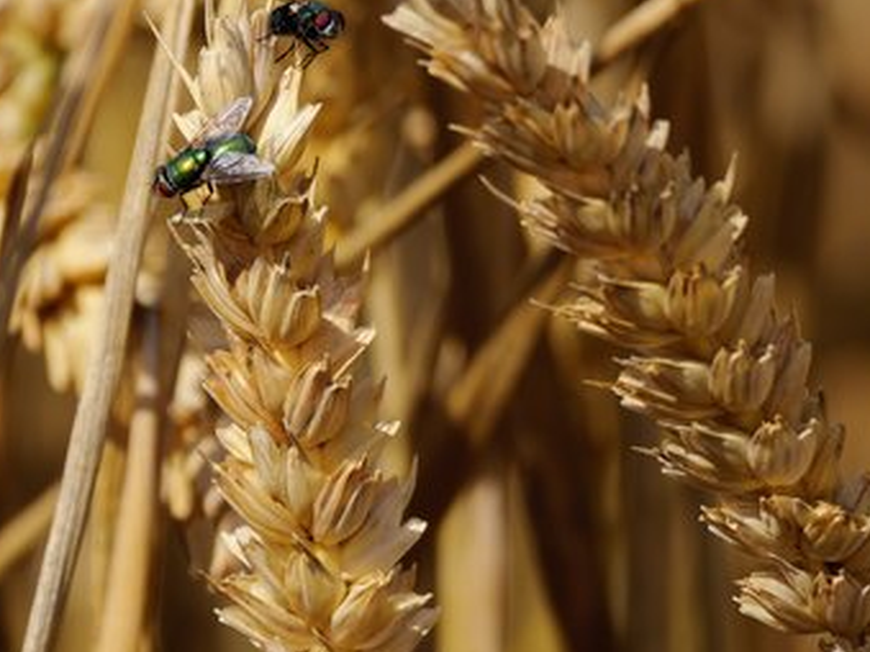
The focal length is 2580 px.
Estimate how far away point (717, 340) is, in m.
0.262
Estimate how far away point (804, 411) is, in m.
0.263
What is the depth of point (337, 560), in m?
0.240
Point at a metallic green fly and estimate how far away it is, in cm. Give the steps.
Pixel: (214, 155)
Edges: (155, 191), (252, 109)
Apparent size = √((252 - 155)² + (191 - 109)²) = 127 px
Actual size ≈ 1.2 cm
Distance = focal length × actual size / apparent size = 2580 × 1.2 / 127 = 24.4 cm
